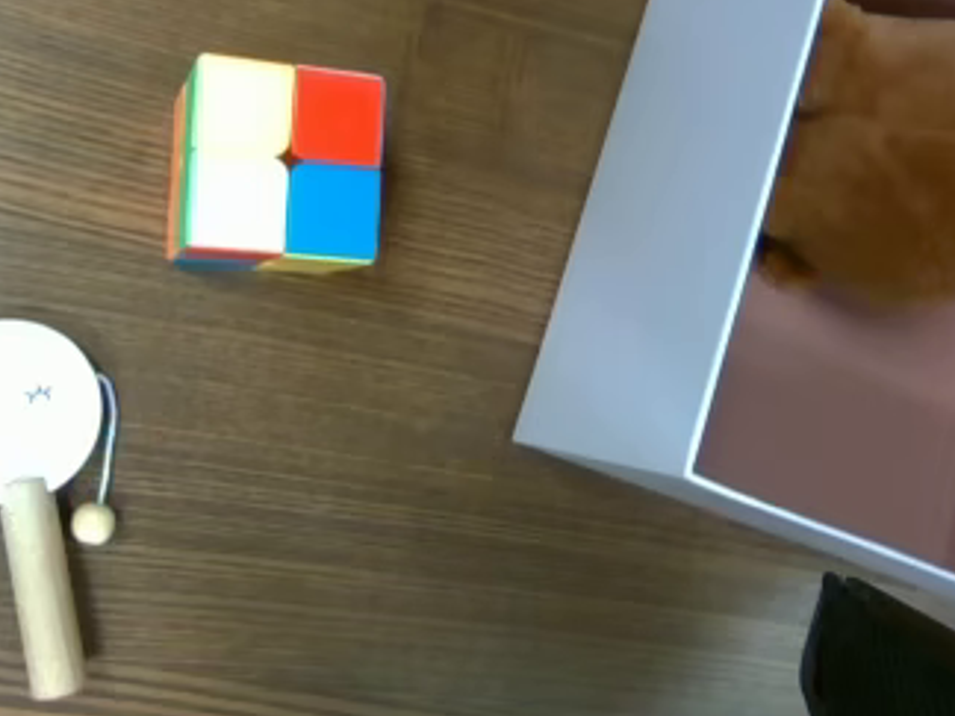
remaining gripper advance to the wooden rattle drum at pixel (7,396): 15.0 cm
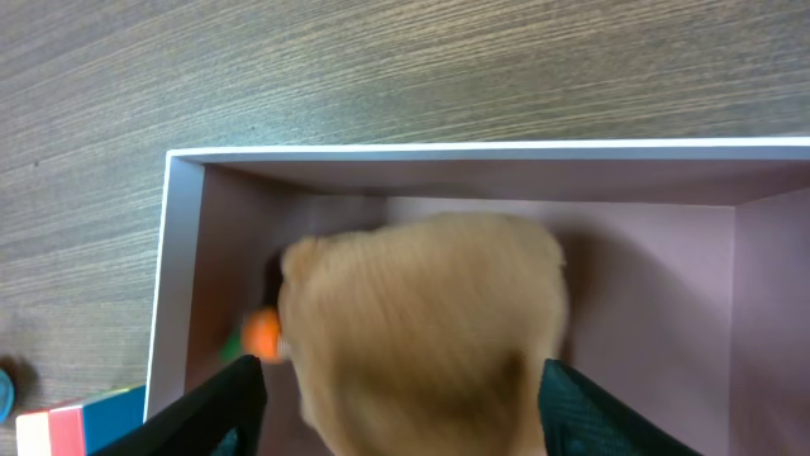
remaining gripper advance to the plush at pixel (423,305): 2.6 cm
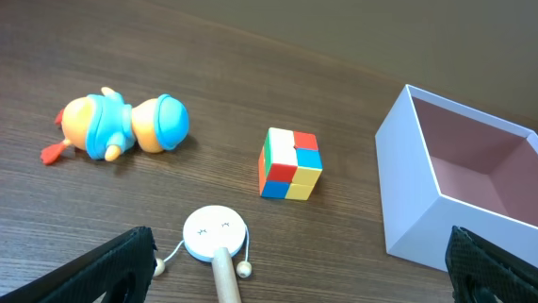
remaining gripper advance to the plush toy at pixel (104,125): 17.0 cm
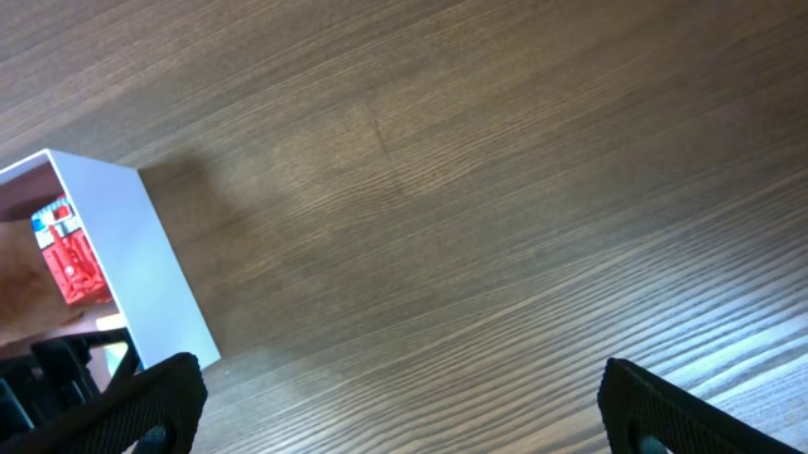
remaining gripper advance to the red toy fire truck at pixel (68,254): 19.3 cm
